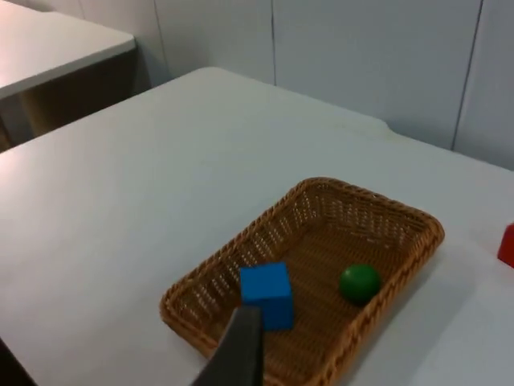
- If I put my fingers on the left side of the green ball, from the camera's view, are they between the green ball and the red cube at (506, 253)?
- No.
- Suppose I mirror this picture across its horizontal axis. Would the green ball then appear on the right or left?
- Right.
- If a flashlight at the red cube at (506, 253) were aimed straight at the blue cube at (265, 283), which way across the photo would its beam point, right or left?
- Left.
